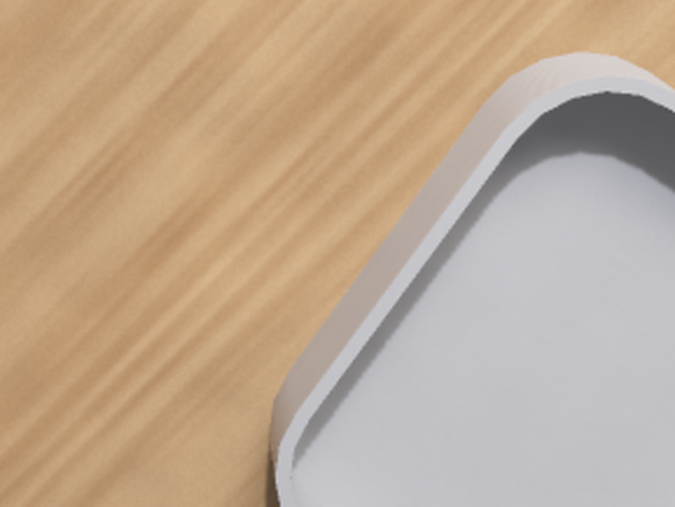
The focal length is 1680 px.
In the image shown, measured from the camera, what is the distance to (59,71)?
346mm

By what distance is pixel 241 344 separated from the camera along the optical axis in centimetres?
36.9

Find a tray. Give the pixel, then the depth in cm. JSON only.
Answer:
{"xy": [603, 386], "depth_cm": 37.7}

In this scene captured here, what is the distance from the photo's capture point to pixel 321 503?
380mm

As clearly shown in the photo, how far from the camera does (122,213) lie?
357mm

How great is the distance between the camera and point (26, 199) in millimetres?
354
